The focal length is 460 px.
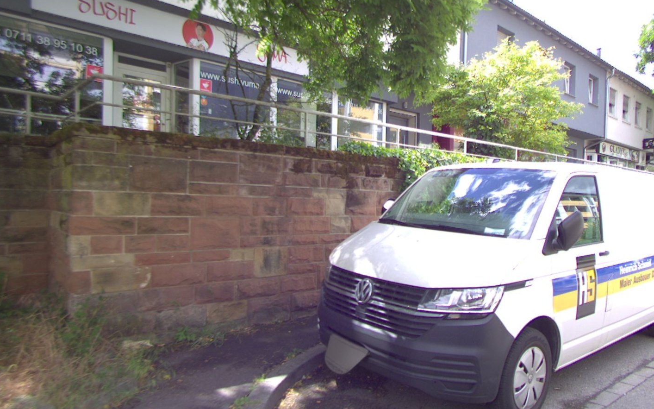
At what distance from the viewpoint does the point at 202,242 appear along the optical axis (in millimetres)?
4516

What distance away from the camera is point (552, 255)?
130 inches

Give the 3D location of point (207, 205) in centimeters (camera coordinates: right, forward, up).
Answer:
(-115, 456, -1)

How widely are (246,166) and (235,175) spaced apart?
16cm

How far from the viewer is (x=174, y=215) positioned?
4.39m

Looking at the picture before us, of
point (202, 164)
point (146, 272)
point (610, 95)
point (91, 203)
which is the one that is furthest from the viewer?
point (610, 95)

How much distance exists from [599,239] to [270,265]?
3.20 meters

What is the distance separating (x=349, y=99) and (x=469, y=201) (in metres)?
1.82

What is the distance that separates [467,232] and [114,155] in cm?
302

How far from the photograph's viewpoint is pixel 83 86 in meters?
4.51

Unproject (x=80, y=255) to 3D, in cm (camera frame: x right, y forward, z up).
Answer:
(-202, 392, -41)

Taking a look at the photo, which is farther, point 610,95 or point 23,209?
point 610,95

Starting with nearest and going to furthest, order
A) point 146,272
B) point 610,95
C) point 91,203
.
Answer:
point 91,203 < point 146,272 < point 610,95

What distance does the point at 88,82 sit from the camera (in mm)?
4335

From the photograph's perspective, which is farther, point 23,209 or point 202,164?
point 23,209

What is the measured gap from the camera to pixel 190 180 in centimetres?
445

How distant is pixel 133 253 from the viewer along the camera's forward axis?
418cm

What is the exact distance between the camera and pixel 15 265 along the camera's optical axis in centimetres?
482

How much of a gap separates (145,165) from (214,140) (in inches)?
27.1

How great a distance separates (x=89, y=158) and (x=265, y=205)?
5.54ft

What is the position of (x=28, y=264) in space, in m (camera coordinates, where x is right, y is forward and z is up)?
(-3.03, 4.89, -0.59)

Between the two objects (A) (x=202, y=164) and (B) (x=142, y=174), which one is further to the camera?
(A) (x=202, y=164)

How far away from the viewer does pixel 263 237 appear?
194 inches
